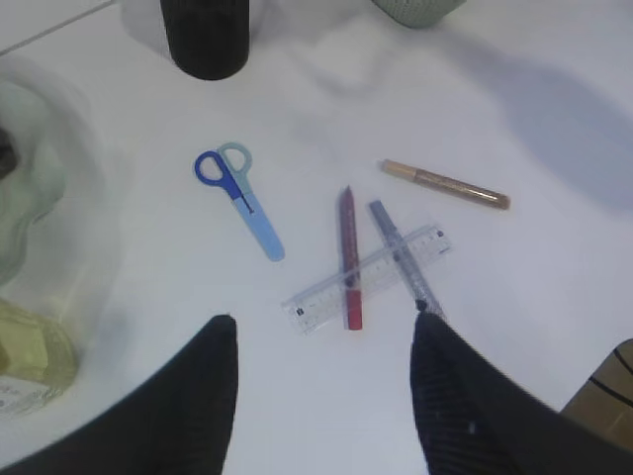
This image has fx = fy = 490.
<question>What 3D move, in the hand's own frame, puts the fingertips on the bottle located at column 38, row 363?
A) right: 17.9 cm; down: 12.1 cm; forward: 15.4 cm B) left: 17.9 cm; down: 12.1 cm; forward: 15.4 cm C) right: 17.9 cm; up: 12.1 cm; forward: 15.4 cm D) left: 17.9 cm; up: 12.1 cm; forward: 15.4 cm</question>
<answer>B</answer>
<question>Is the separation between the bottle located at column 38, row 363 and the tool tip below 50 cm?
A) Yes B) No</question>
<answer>A</answer>
